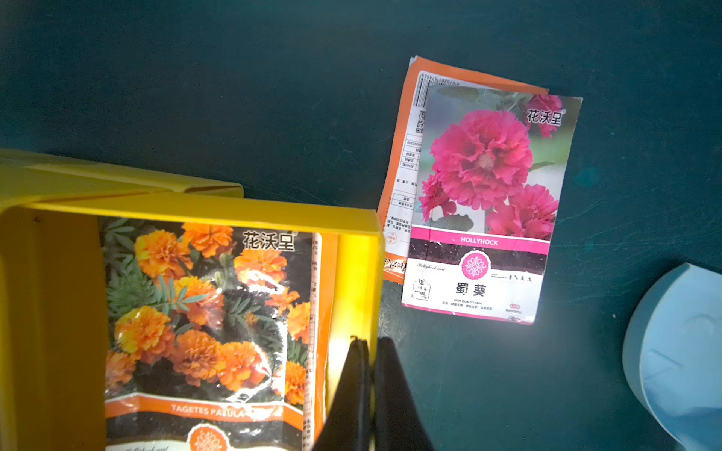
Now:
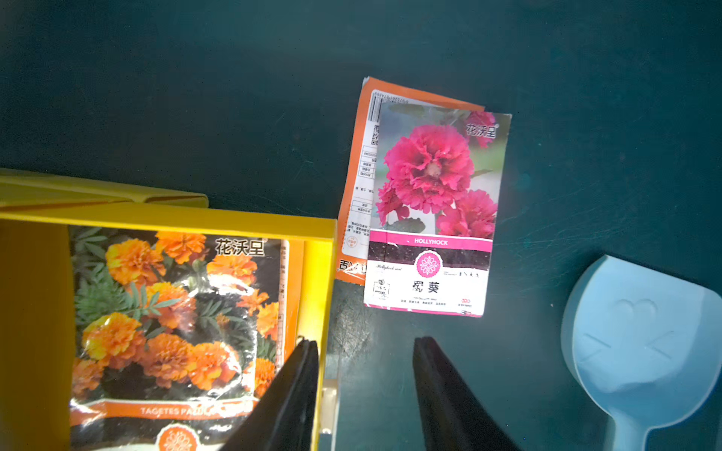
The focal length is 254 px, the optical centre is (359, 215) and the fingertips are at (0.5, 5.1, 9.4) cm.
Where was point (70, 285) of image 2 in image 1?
[102, 276]
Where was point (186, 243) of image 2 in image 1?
[212, 236]
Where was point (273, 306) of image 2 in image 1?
[304, 306]
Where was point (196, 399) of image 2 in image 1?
[225, 400]
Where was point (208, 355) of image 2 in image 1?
[237, 355]
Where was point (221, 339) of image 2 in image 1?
[250, 339]
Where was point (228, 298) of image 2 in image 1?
[257, 296]
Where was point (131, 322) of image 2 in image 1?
[161, 317]
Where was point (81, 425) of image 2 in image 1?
[116, 417]
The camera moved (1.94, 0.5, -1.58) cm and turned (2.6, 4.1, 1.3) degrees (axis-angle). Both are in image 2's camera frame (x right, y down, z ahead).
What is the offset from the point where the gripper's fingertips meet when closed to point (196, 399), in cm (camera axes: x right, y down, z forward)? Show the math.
Same point in image 1: (225, 400)
Lens distortion: small
Corrected for the turn = (225, 400) rotated by (-2.6, -4.1, -1.3) degrees = (200, 430)
Disparity in y = 430 - 399 = 31 px
Pixels from centre = 430 - 215 = 215 px
Depth = (focal length × move down - pixels from centre × move ahead) / disparity = (254 × 0.5 - 215 × (-1.58)) / 31 = (127 - (-339.7)) / 31 = 466.7 / 31 = 15.1 cm
Right of the camera ≈ -9.8 cm
Down from the camera ≈ 10.3 cm
Offset = (right, down, depth) - fingertips = (-9.8, 10.3, 15.1) - (0.5, 5.1, 9.4) = (-10.3, 5.2, 5.7) cm
If I closed now, would that point be between the fingertips? no
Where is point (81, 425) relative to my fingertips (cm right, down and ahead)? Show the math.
Same point in image 1: (116, 417)
Lens distortion: small
Corrected for the turn = (116, 417) rotated by (-2.6, -4.1, -1.3) degrees = (73, 460)
Disparity in y = 460 - 425 = 35 px
Pixels from centre = 460 - 215 = 245 px
Depth = (focal length × move down - pixels from centre × move ahead) / disparity = (254 × 0.5 - 245 × (-1.58)) / 35 = (127 - (-387.1)) / 35 = 514.1 / 35 = 14.7 cm
Right of the camera ≈ -16.2 cm
Down from the camera ≈ 11.4 cm
Offset = (right, down, depth) - fingertips = (-16.2, 11.4, 14.7) - (0.5, 5.1, 9.4) = (-16.7, 6.3, 5.3) cm
If I closed now, would that point be between the fingertips? no
